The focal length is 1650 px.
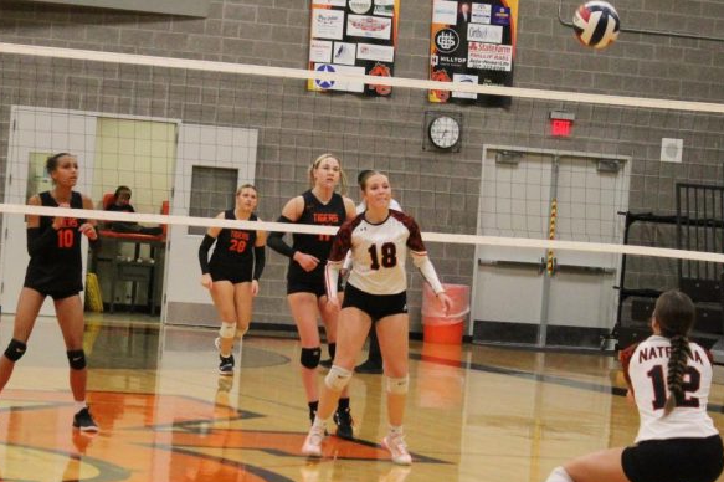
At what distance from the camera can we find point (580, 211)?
71.0 feet

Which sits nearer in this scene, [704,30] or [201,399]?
[201,399]

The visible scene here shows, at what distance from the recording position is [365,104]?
20.8 metres

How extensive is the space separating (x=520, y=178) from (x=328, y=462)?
11.9m

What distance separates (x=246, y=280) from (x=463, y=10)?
7409 millimetres

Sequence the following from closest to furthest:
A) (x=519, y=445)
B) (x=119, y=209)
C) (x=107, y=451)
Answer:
1. (x=107, y=451)
2. (x=519, y=445)
3. (x=119, y=209)

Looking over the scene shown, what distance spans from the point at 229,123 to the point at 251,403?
784cm

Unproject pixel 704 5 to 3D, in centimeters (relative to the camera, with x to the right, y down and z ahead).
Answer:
(456, -314, 2206)

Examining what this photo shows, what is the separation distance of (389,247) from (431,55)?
37.5ft

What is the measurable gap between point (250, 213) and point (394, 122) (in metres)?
6.92

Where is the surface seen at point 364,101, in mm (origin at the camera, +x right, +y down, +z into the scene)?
(31, -1771, 20840)

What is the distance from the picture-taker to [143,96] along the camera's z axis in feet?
65.2

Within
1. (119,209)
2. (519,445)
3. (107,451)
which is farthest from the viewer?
(119,209)

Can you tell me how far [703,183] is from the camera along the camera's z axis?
2201 centimetres

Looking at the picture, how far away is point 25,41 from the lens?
19.6 m

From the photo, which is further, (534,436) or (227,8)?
(227,8)

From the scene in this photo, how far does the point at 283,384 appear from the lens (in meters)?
14.6

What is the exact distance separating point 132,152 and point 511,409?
24.7 feet

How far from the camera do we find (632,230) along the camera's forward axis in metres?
21.7

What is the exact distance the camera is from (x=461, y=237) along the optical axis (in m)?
11.3

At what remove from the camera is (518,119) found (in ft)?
70.3

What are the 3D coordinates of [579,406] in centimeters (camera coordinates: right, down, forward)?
(192, 146, 1469)

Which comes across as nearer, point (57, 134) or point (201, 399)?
point (201, 399)
